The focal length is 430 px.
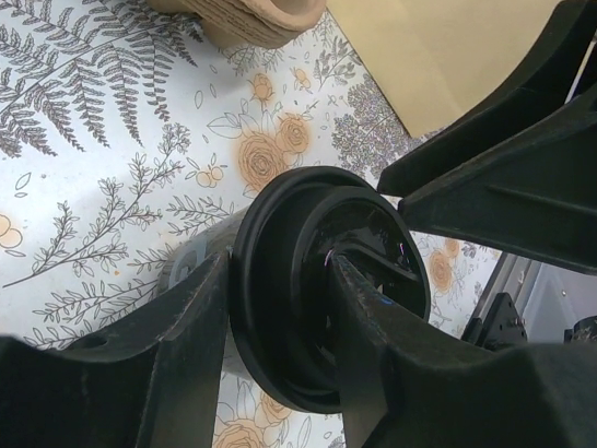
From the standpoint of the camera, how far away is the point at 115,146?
0.211m

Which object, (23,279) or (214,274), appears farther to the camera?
(23,279)

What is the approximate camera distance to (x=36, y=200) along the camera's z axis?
0.182 m

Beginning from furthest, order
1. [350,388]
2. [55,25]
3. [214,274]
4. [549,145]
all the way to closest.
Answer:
[55,25] → [549,145] → [214,274] → [350,388]

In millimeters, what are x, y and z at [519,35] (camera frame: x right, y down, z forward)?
(168, -144, 327)

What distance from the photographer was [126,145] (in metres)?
0.215

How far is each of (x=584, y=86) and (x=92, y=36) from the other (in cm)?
23.6

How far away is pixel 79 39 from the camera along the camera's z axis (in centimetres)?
20.7

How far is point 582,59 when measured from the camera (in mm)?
191

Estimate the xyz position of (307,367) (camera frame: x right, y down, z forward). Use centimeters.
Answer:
(0.3, 4.5, 13.5)

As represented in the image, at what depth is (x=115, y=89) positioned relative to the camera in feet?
0.710

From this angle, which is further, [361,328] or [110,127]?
[110,127]

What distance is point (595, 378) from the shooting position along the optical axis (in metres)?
0.033

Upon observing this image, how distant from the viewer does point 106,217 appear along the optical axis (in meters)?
0.202

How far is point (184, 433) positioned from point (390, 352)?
0.042m

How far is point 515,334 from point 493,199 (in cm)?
36.5

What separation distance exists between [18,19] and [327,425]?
0.283 m

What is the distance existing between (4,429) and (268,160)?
0.257 m

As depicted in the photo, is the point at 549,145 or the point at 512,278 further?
the point at 512,278

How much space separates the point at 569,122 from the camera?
0.157 metres

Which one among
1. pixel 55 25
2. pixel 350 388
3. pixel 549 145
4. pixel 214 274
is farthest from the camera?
pixel 55 25

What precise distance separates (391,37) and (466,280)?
248mm

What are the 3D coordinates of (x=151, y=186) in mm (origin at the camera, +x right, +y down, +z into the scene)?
(-77, -20, 221)
